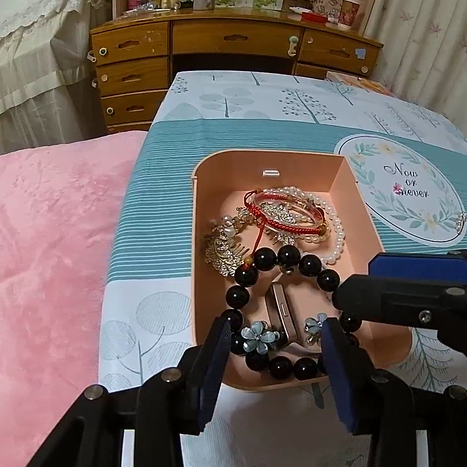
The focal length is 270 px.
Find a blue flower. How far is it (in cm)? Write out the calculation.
Position in the image: (260, 339)
Edges: (253, 323), (267, 352)
Apparent size = √((267 − 253)² + (352 − 323)²) = 32 px
Real size ≈ 2.0 cm
Depth = focal length × real size ÷ apparent size = 270 × 2.0 ÷ 32 = 16.9 cm
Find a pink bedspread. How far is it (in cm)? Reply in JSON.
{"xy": [53, 200], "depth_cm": 34.7}
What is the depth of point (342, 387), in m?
0.079
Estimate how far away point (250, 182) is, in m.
0.230
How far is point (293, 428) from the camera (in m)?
0.145
